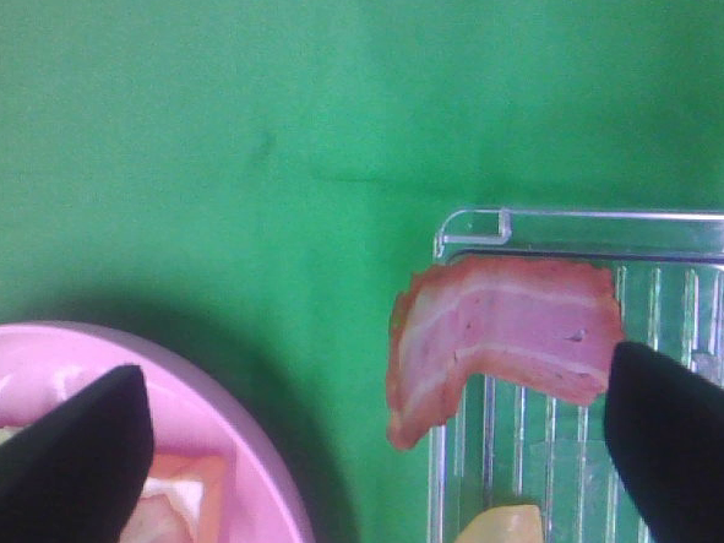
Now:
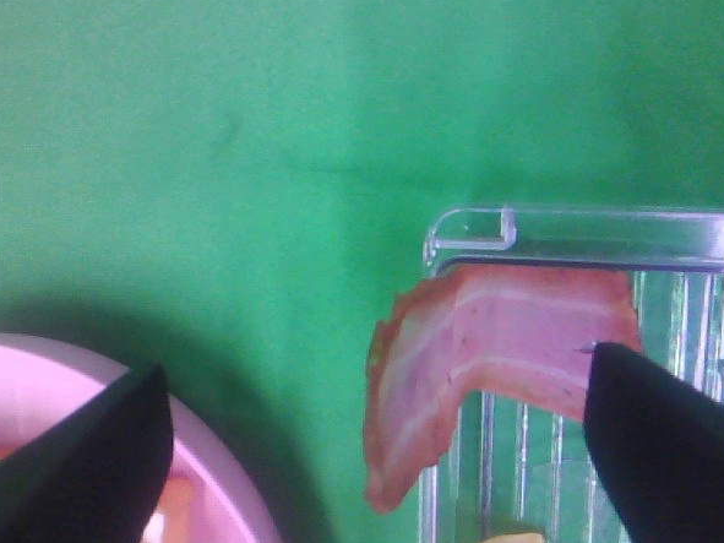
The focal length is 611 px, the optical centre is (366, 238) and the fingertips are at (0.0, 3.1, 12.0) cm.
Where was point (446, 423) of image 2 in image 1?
[453, 393]
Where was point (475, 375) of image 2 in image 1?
[478, 360]
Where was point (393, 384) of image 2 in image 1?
[410, 346]
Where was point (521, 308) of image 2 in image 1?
[518, 300]
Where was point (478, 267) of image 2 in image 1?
[481, 260]
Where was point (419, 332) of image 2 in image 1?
[431, 308]
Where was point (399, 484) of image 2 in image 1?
[415, 430]
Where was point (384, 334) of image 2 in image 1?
[403, 302]
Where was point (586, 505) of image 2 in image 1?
[577, 480]
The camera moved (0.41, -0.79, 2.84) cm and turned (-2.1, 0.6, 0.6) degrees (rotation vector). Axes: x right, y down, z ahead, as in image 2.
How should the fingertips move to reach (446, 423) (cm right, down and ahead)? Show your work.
Same point in image 1: (453, 393)
Lens distortion: small
Corrected for the turn = (453, 393) rotated by (2.1, -0.6, -0.6) degrees = (447, 368)
Parallax in y = 368 - 423 = -55 px
Pixels from centre = 368 - 238 = 130 px
Depth = (focal length · move down - pixels from centre · move ahead) / parallax = (611 · (-0.79) - 130 · 2.84) / (-55) = (-482.69 - 369.2) / (-55) = -851.89 / (-55) = 15.5 cm
Right of the camera = (x - centre x) · depth / focal length = (446 - 366) · 15.5 / 611 = 2.0 cm
Down from the camera = (y - centre y) · depth / focal length = (423 - 238) · 15.5 / 611 = 4.7 cm
From the fingertips = (right, down, depth) - fingertips = (2.0, 4.7, 15.5) - (0.0, 3.1, 12.0) = (2.0, 1.6, 3.5) cm
If I closed now, would that point be between the fingertips? no
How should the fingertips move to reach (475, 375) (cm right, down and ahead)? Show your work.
Same point in image 1: (478, 360)
Lens distortion: small
Corrected for the turn = (478, 360) rotated by (2.1, -0.6, -0.6) degrees = (472, 336)
Parallax in y = 336 - 375 = -39 px
Pixels from centre = 336 - 238 = 98 px
Depth = (focal length · move down - pixels from centre · move ahead) / parallax = (611 · (-0.79) - 98 · 2.84) / (-39) = (-482.69 - 278.32) / (-39) = -761.01 / (-39) = 19.5 cm
Right of the camera = (x - centre x) · depth / focal length = (475 - 366) · 19.5 / 611 = 3.5 cm
Down from the camera = (y - centre y) · depth / focal length = (375 - 238) · 19.5 / 611 = 4.4 cm
From the fingertips = (right, down, depth) - fingertips = (3.5, 4.4, 19.5) - (0.0, 3.1, 12.0) = (3.5, 1.3, 7.5) cm
If I closed now, would that point be between the fingertips? no
